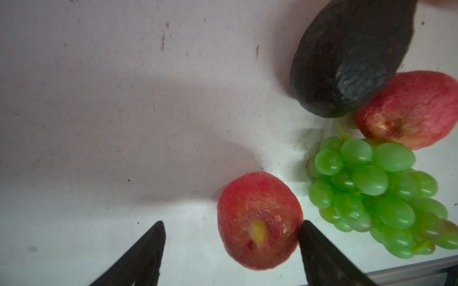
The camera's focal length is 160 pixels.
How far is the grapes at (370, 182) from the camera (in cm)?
10.1
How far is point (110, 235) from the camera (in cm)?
12.4
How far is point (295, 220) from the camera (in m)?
0.09
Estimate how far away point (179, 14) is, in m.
0.11
